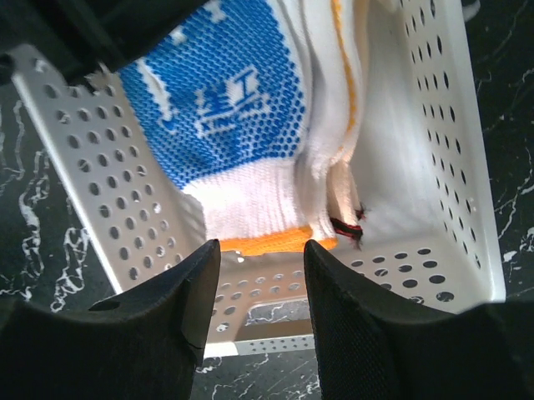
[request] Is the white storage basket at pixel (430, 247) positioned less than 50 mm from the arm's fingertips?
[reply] No.
